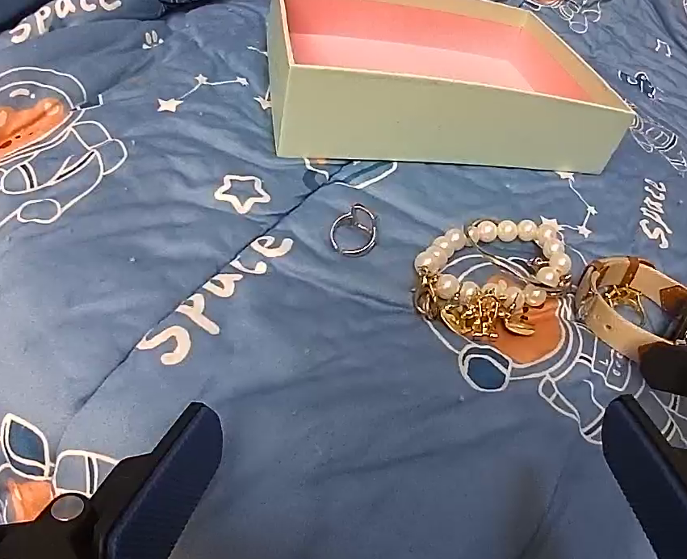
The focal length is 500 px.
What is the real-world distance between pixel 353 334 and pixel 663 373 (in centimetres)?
11.8

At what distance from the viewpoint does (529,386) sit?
6.46 inches

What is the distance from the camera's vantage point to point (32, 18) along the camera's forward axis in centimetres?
22.1

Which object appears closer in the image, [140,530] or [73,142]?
[140,530]

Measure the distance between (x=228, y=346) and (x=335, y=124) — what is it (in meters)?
0.116

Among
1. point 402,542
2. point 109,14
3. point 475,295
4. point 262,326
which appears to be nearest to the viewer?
point 402,542

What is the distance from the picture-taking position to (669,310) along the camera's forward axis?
198mm

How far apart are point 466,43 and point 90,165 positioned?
0.941 ft

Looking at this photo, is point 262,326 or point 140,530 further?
point 262,326

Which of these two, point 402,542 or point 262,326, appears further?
point 262,326

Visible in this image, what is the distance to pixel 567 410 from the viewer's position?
15.7cm

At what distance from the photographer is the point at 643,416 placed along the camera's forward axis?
0.293 feet

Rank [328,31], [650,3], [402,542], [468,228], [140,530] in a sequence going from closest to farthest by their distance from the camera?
[140,530] < [402,542] < [468,228] < [328,31] < [650,3]

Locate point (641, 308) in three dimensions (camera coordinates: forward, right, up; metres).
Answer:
(0.203, 0.139, -0.015)

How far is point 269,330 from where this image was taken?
0.161 meters

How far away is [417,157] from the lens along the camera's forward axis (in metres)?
0.241

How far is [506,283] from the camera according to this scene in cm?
19.9

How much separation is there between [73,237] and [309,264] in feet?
0.302

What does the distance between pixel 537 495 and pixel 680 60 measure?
0.539 metres

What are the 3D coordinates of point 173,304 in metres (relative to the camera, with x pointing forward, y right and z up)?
(0.159, -0.057, -0.008)

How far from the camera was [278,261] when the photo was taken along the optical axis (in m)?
0.184

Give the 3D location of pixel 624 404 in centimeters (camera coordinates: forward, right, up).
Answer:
(9.5, 6.2, -2.9)

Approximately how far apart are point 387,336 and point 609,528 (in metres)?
0.100
